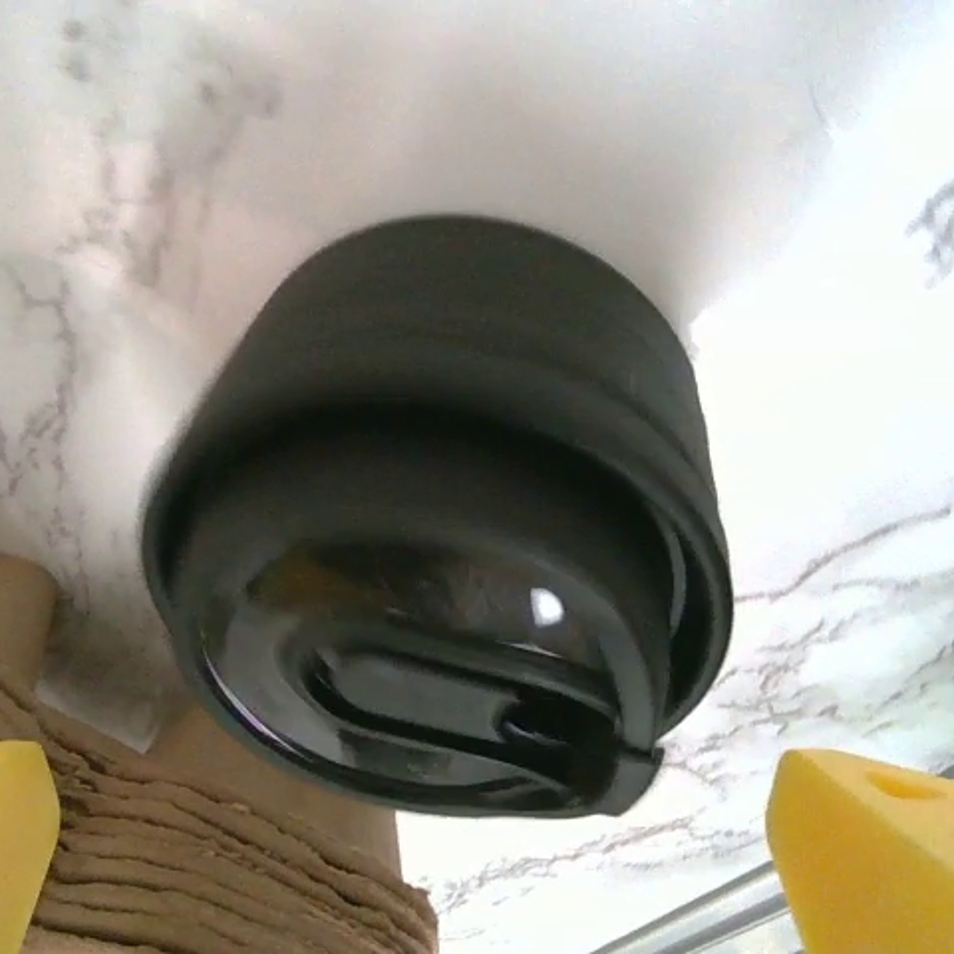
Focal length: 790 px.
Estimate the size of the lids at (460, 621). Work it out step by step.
True size ≈ 6.7 cm
Opposite edges: (173, 585), (665, 648)
Apparent size = √((665 - 173)² + (648 - 585)²) = 496 px
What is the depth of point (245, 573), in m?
0.101
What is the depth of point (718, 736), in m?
0.198
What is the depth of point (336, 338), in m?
0.104
